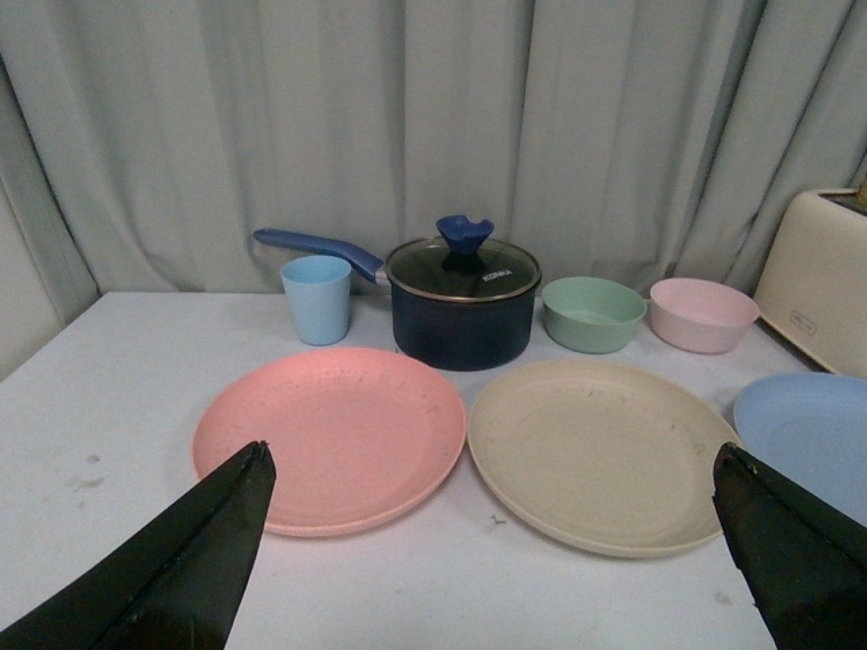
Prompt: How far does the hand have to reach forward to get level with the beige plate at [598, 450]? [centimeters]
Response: ~27.3 cm

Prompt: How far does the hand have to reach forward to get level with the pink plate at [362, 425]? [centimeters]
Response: ~30.7 cm

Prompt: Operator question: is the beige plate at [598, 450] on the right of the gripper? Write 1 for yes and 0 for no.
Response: 1

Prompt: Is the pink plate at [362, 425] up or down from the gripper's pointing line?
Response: Down

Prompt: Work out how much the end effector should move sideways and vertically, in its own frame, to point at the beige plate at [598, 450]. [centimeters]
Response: Right: 13.3 cm, down: 24.9 cm

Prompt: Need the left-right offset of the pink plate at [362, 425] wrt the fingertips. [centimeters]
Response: Left: 7.3 cm

